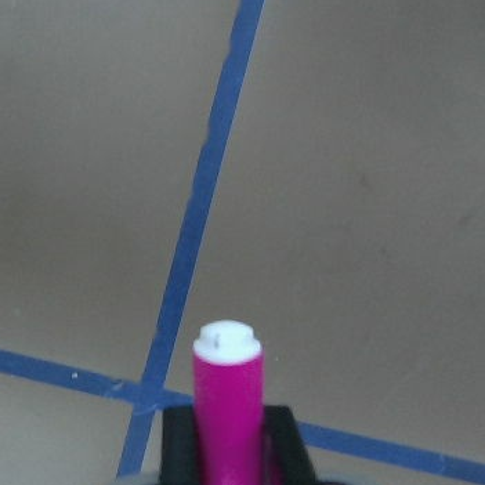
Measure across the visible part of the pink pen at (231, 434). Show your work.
Real size ≈ 1.4 cm
Edge pixels: (199, 434), (260, 434)
Apparent size = 260 − 199 = 61 px
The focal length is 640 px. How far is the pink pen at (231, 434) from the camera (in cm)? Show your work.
Depth = focal length × real size / apparent size = 640 × 1.4 / 61 = 14.7 cm
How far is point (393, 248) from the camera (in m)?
0.278
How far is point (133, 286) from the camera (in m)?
0.278
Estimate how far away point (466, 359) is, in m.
0.284
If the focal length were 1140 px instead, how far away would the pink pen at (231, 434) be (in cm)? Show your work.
Depth = focal length × real size / apparent size = 1140 × 1.4 / 61 = 26.2 cm
